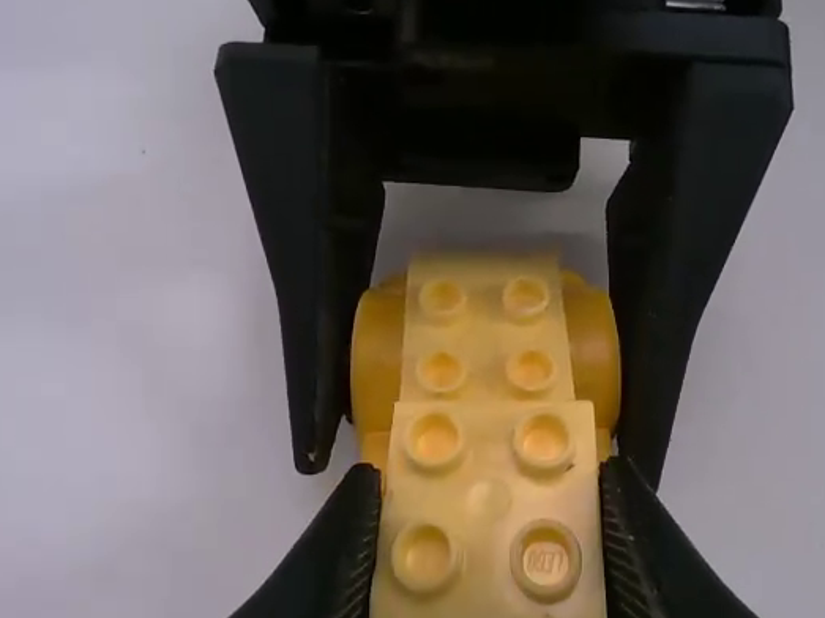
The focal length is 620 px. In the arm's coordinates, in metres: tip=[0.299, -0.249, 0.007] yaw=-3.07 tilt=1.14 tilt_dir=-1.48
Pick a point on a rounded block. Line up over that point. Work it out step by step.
Rounded block: pixel (545, 558)
Spot straight below the gripper: (486, 500)
Offset right in the picture: about 0.007 m
Offset up in the picture: about -0.011 m
Picture right, in the arm's axes = (cos(yaw), sin(yaw)) = (cos(-3.07), sin(-3.07)) = (-0.997, -0.072)
Picture up, in the arm's axes = (-sin(yaw), cos(yaw)) = (0.072, -0.997)
Move = offset right * picture right + offset up * picture up = 0.007 * (-0.997, -0.072) + (-0.011) * (0.072, -0.997) = (-0.008, 0.010) m
Target = tip + move = (0.299, -0.249) + (-0.008, 0.010) = (0.291, -0.239) m
Distance to move = sqrt((-0.008)^2 + 0.010^2) = 0.013 m
Lined up before the move (within 0.02 m)? 0.013 < 0.02, so yes
